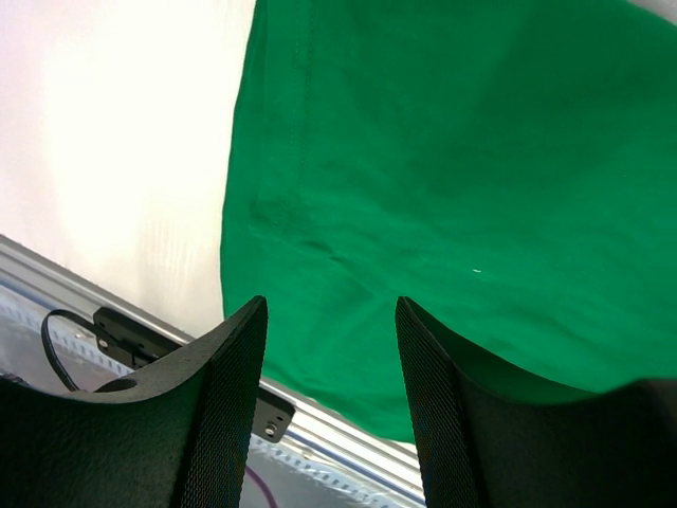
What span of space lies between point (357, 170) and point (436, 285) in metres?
0.07

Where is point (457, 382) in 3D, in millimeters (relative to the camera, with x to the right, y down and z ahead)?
(22, 24, 79)

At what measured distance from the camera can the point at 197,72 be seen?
199 millimetres

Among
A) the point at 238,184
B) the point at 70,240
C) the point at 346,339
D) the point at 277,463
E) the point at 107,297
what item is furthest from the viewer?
the point at 277,463

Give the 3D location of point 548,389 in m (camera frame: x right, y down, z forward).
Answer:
(0.035, 0.022, 0.069)

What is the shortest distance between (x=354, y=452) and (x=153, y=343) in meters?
0.21

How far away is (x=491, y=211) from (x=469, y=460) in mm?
131

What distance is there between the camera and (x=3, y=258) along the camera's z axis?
37.4cm

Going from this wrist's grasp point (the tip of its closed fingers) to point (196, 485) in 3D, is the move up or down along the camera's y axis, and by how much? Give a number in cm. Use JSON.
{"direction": "down", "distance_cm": 2.3}

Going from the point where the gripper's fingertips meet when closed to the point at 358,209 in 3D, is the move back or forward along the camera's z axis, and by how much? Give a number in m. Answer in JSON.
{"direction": "forward", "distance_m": 0.059}

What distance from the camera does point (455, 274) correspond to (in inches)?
8.28

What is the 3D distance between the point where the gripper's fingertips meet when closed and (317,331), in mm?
139

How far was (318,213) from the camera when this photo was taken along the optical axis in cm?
22.0

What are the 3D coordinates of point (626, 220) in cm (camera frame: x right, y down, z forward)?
(11.6, -1.4, 16.6)

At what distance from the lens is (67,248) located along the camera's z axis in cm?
33.4

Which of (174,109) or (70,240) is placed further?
(70,240)

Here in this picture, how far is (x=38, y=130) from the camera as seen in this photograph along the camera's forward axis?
0.26 metres

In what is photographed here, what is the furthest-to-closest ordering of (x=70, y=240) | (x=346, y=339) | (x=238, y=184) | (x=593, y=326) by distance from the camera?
1. (x=70, y=240)
2. (x=346, y=339)
3. (x=238, y=184)
4. (x=593, y=326)

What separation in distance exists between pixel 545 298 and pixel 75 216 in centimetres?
31.7

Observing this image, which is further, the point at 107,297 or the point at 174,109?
the point at 107,297

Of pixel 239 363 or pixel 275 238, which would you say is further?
pixel 275 238

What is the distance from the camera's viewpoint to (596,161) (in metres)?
0.15

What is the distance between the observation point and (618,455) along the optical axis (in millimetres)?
40

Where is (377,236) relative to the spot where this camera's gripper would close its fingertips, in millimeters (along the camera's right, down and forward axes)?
(23, -28, 64)

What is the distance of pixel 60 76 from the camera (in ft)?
0.75

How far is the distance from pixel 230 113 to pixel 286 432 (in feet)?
1.00

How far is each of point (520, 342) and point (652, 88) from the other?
0.444 feet
